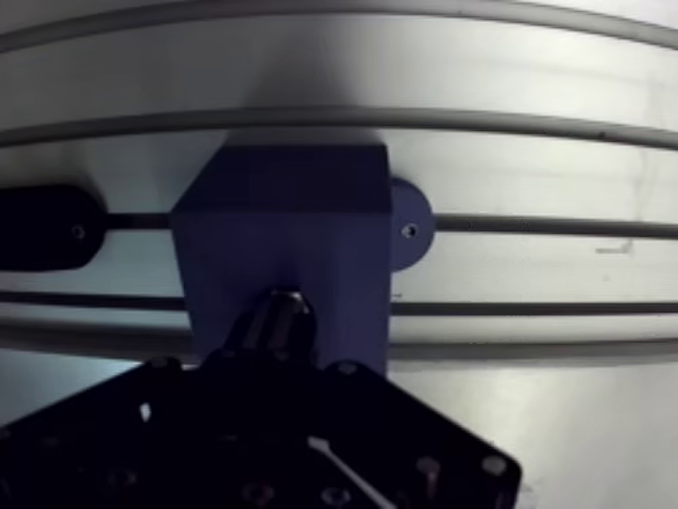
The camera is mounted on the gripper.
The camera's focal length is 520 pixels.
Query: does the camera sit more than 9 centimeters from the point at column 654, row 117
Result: yes
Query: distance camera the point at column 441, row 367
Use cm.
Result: 27.3 centimeters
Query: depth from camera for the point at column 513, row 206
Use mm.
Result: 233 millimeters
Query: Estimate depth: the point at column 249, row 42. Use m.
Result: 0.202 meters
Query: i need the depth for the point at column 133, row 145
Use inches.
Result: 9.0 inches
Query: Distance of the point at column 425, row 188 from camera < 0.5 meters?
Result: yes
